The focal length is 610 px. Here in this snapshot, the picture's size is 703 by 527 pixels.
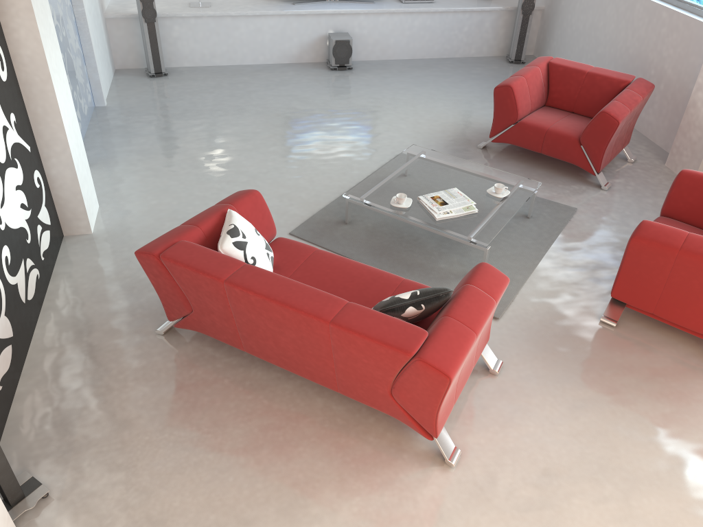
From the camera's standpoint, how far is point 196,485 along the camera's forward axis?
2878mm

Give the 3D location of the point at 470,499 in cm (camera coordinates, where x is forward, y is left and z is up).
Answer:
(286, -56, -111)

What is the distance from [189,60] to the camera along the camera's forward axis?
7530 millimetres

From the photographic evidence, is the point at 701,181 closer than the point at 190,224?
No

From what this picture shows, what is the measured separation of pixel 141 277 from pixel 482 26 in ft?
19.6

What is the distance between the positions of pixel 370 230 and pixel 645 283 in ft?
6.40

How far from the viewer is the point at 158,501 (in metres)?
2.80

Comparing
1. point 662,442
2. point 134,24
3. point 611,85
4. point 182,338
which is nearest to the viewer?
point 662,442

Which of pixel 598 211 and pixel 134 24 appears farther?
pixel 134 24

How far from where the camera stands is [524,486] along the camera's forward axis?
2931 millimetres

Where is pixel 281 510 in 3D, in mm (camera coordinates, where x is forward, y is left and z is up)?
(2789, 322, -1131)

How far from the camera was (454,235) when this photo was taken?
4.16 metres

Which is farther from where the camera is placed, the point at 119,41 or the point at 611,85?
the point at 119,41

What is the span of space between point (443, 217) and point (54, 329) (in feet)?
8.64

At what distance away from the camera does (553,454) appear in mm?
3084

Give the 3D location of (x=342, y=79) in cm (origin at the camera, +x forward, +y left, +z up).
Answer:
(737, 10, 222)

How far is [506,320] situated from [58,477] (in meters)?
2.67

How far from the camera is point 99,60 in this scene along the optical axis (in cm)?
650

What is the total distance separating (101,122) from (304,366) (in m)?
4.26

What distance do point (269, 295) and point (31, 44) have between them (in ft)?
7.59

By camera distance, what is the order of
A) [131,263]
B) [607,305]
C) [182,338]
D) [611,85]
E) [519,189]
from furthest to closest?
[611,85], [519,189], [131,263], [607,305], [182,338]

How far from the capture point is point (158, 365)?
11.5 ft

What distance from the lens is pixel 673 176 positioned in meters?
5.60
